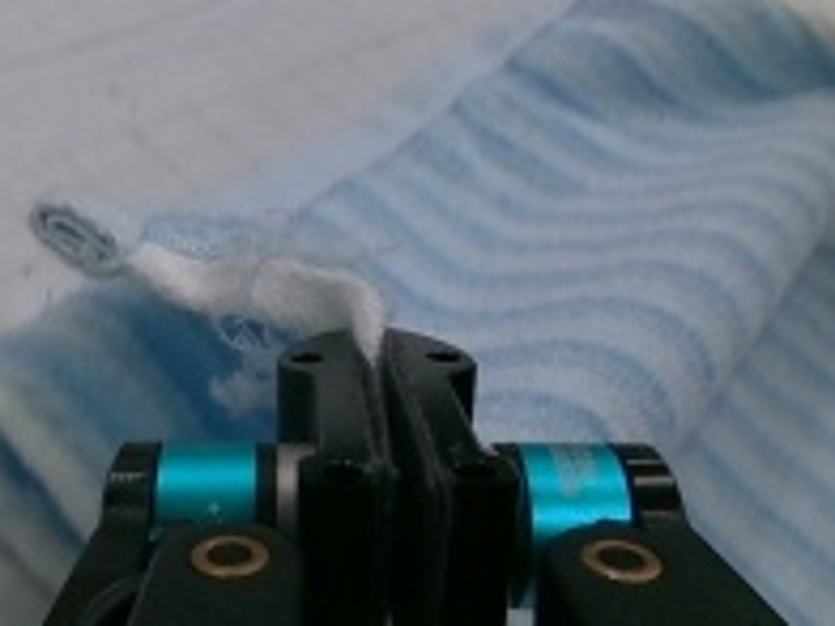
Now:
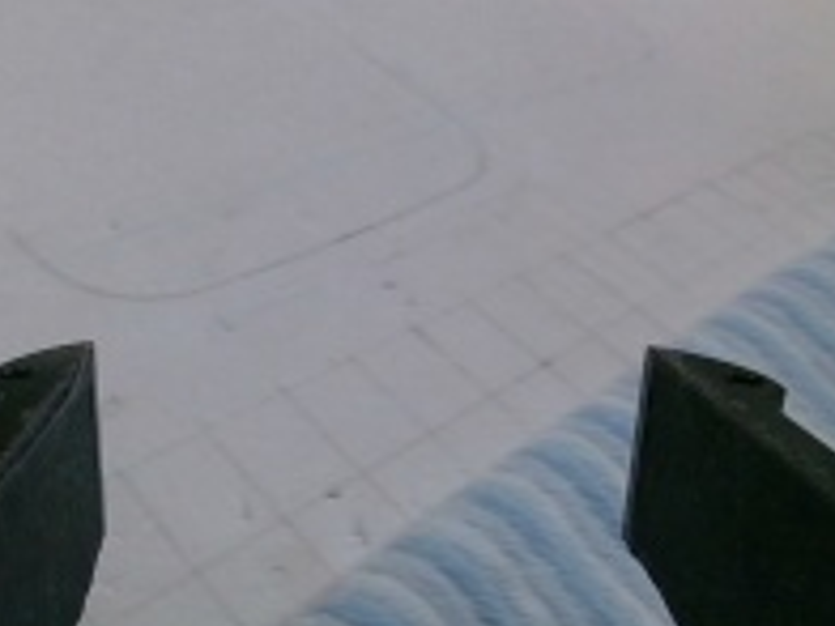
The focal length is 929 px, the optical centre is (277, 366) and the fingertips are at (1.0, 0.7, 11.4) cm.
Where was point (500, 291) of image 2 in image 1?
[225, 101]
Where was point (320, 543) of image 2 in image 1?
[8, 313]
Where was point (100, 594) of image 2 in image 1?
out of view
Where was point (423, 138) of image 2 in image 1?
out of view
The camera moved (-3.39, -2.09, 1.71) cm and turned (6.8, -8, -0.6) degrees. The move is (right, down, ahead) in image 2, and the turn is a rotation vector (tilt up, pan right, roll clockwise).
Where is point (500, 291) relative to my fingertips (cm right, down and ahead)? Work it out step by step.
In image 1: (225, 101)
Lens distortion: small
Without the rotation = (225, 101) rotated by (-6.8, 8, 0.6) degrees = (357, 217)
Shift in x = 357 - 500 = -143 px
Pixels from centre = 357 - 277 = 80 px
Depth = (focal length * move right - pixels from centre * move ahead) / shift = (929 * (-3.39) - 80 * 1.71) / (-143) = (-3149.31 - 136.8) / (-143) = -3286.11 / (-143) = 23.0 cm
Right of the camera = (x - centre x) * depth / focal length = (500 - 277) * 23.0 / 929 = 5.5 cm
Down from the camera = (y - centre y) * depth / focal length = (291 - 366) * 23.0 / 929 = -1.9 cm
Offset = (right, down, depth) - fingertips = (5.5, -1.9, 23.0) - (1.0, 0.7, 11.4) = (4.5, -2.6, 11.6) cm
Would closing now pinch that exact spot? no
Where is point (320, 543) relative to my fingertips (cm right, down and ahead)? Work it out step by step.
In image 1: (8, 313)
Lens distortion: small
Without the rotation = (8, 313) rotated by (-6.8, 8, 0.6) degrees = (144, 421)
Shift in x = 144 - 320 = -176 px
Pixels from centre = 144 - 277 = -133 px
Depth = (focal length * move right - pixels from centre * move ahead) / shift = (929 * (-3.39) - (-133) * 1.71) / (-176) = (-3149.31 - (-227.43)) / (-176) = -2921.88 / (-176) = 16.6 cm
Right of the camera = (x - centre x) * depth / focal length = (320 - 277) * 16.6 / 929 = 0.8 cm
Down from the camera = (y - centre y) * depth / focal length = (543 - 366) * 16.6 / 929 = 3.2 cm
Offset = (right, down, depth) - fingertips = (0.8, 3.2, 16.6) - (1.0, 0.7, 11.4) = (-0.2, 2.5, 5.2) cm
Would closing now pinch that exact spot? no
